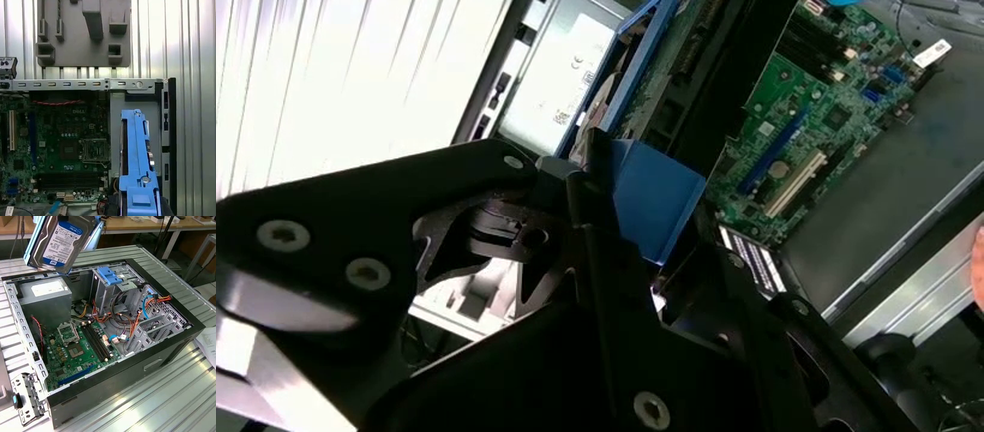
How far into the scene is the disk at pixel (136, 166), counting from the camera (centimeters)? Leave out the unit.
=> 15
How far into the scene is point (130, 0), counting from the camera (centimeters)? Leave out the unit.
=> 51
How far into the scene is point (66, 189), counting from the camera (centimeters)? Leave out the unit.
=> 48
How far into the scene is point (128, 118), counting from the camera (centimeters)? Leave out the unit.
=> 22
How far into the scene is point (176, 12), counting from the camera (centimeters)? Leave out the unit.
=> 51
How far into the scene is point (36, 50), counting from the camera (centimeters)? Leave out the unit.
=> 47
